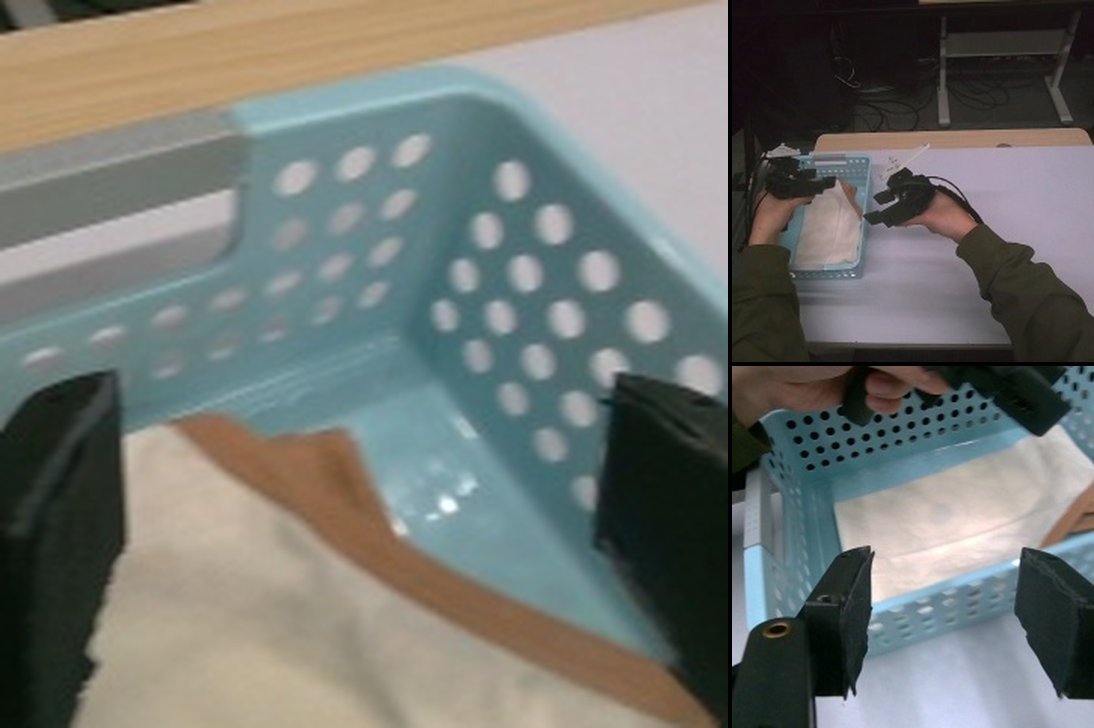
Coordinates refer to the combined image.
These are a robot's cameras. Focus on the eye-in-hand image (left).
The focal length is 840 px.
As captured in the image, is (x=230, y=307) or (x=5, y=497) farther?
(x=230, y=307)

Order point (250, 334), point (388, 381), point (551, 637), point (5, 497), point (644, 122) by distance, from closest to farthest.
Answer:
point (5, 497) < point (551, 637) < point (250, 334) < point (388, 381) < point (644, 122)

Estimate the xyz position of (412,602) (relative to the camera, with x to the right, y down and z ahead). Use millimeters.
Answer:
(11, 54, 191)

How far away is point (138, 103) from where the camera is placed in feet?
1.075

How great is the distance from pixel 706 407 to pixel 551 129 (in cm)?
10.9

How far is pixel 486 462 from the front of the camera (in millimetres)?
230

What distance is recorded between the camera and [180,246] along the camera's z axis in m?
0.263

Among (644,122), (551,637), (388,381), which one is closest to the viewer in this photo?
(551,637)

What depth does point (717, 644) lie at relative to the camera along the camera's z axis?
8.1cm

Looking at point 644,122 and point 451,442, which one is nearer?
point 451,442

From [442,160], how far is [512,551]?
0.325ft

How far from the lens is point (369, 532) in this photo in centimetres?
19.7

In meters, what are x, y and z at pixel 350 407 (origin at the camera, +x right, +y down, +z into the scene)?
(-0.004, 0.012, 0.234)

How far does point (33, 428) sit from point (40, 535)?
0.018 m

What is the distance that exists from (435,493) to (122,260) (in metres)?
0.119

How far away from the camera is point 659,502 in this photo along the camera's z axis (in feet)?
0.297

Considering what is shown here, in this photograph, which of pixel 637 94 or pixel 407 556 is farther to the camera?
pixel 637 94

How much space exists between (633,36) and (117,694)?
1.166ft

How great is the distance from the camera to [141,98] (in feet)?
1.081

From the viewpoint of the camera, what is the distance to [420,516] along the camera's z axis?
0.716 ft

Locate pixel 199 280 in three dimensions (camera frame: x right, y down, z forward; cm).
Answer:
(-3.8, -1.9, 18.9)

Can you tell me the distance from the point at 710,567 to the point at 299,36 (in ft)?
1.128

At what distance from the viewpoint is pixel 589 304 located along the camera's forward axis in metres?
0.188
